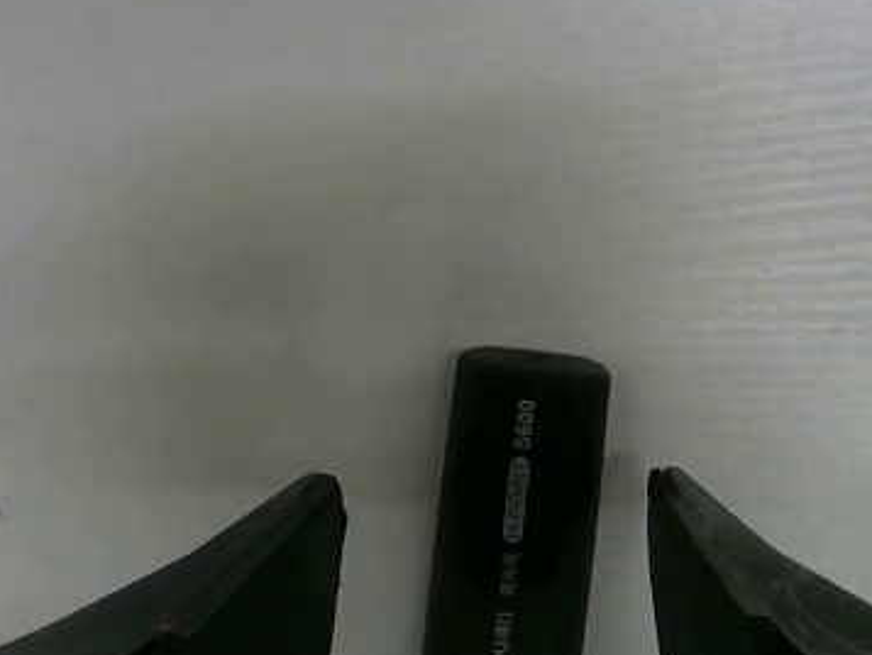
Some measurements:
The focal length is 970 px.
Prompt: Check whether the green highlighter @ 511,607 sits less than 0.8 centimeters away from the jaw tips.
[1] Yes
[2] No
Response: 2

